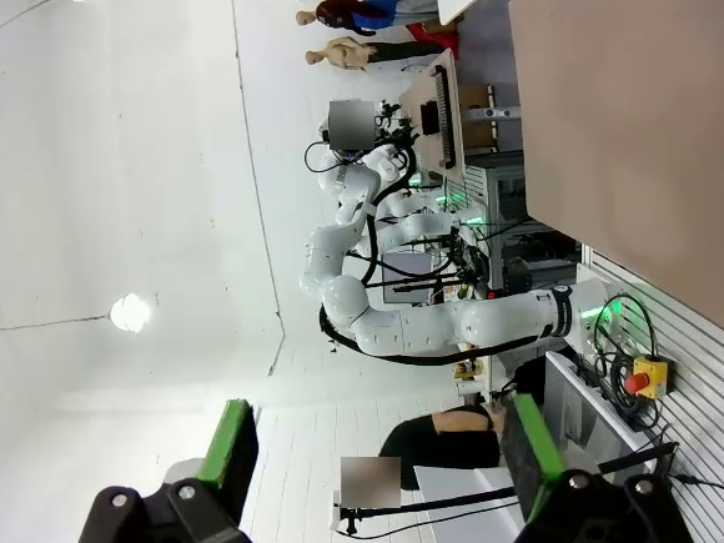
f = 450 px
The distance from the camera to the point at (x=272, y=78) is 470.1 cm.
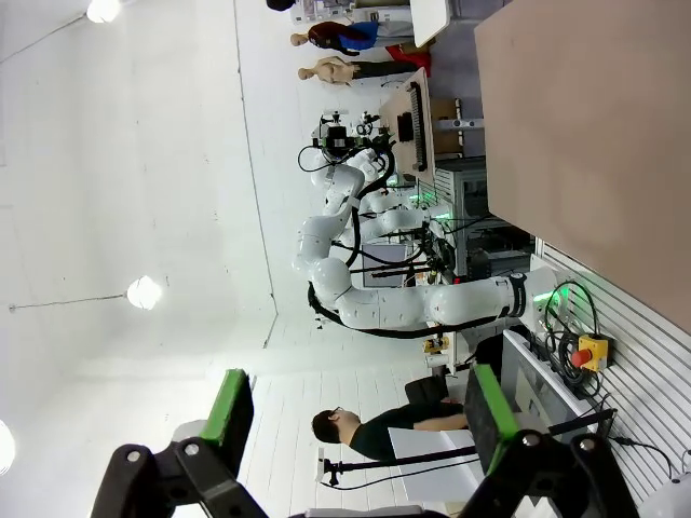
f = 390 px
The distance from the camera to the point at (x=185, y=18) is 421.1 cm.
